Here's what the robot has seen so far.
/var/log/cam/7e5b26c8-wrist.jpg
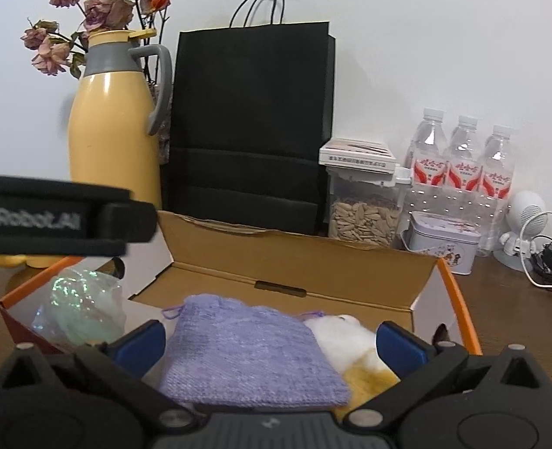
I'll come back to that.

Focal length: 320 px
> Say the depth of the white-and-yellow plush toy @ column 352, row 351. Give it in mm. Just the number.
198
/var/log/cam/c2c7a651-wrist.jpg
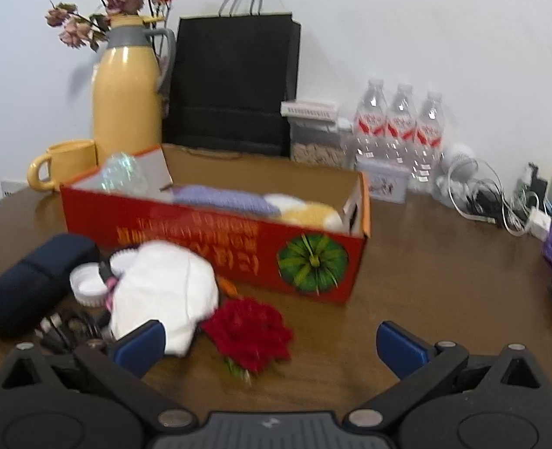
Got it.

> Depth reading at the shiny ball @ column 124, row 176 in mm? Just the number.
303
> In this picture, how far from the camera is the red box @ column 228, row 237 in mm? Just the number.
276
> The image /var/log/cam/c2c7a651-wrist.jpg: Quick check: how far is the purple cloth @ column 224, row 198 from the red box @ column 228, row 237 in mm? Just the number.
68
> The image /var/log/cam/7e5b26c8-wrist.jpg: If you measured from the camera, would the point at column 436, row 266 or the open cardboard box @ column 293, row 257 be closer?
point at column 436, row 266
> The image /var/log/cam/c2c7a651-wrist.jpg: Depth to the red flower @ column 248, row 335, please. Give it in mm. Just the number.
200
